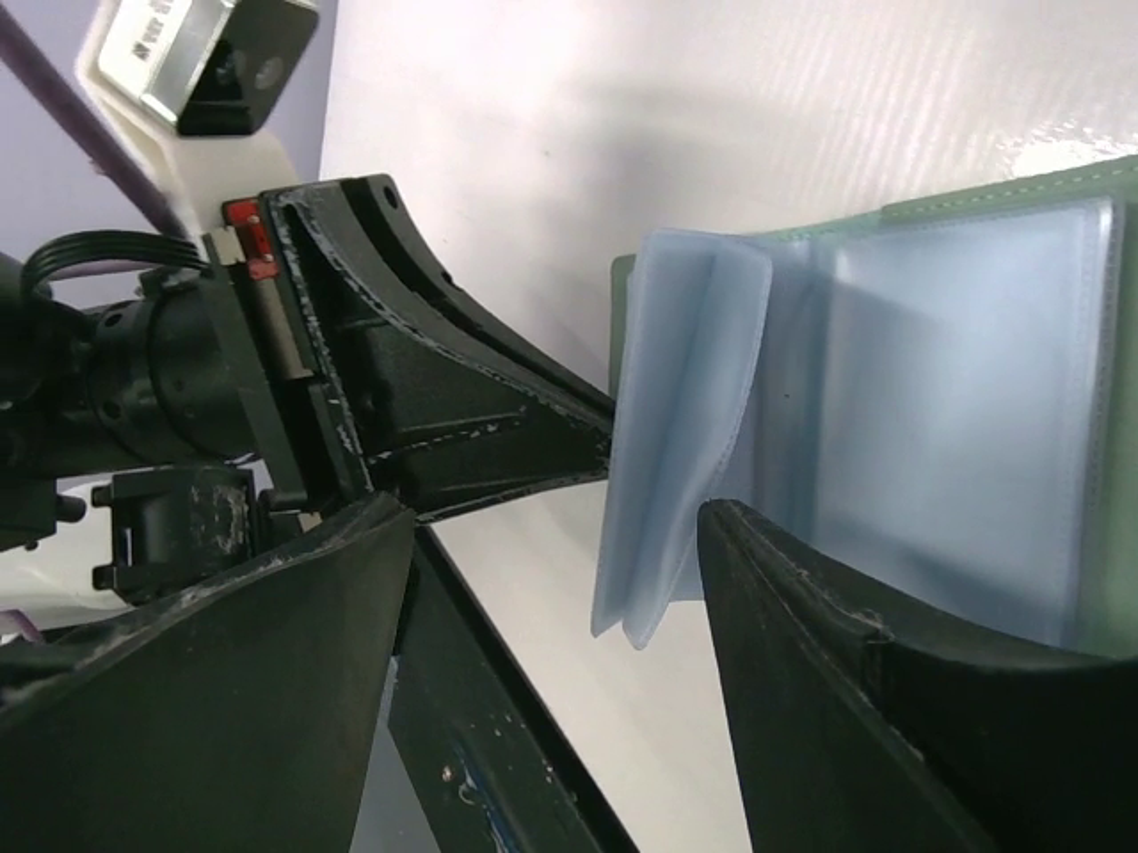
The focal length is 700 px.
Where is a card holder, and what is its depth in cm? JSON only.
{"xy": [921, 404], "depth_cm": 15.5}
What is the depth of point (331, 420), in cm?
19.5
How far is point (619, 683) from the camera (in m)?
0.252
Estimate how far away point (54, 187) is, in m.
0.556
